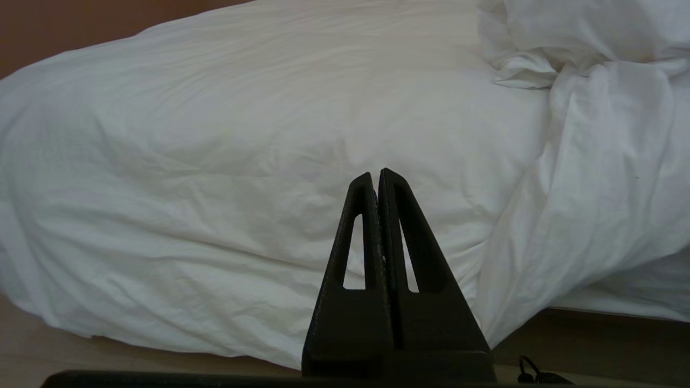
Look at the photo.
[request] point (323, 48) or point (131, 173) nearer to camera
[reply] point (131, 173)
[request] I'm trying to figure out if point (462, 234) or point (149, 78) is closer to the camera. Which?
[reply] point (462, 234)
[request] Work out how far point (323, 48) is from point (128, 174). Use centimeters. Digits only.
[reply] 45.6
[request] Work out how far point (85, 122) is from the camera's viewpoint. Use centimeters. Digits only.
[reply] 53.0
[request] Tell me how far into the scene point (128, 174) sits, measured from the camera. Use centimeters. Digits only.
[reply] 52.2
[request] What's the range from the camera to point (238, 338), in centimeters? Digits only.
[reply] 55.2
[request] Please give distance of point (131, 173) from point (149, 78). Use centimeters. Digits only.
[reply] 19.2
